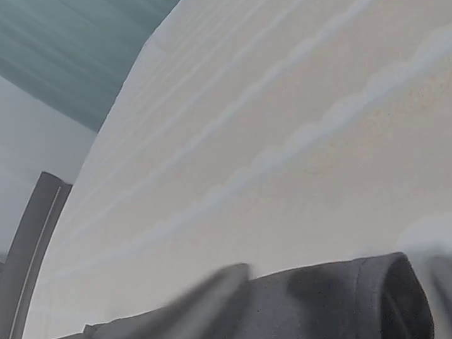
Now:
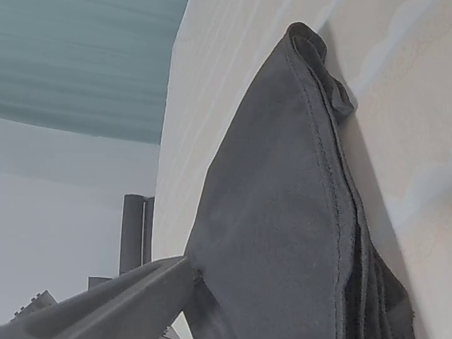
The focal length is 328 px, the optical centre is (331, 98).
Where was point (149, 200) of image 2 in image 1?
[66, 186]
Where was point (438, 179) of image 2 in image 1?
out of view
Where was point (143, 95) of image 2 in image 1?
[98, 77]
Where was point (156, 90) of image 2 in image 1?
[113, 77]
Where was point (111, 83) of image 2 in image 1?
[70, 52]
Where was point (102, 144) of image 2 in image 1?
[39, 110]
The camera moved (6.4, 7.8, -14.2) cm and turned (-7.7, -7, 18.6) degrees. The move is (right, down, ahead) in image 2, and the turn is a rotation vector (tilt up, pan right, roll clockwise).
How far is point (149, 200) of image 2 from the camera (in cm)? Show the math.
Same point in image 1: (66, 186)
Lens distortion: too large to triangulate
Estimated depth ≈ 227.7 cm
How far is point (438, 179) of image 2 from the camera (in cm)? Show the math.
Same point in image 1: out of view, so can't triangulate
Estimated depth ≈ 12.8 cm
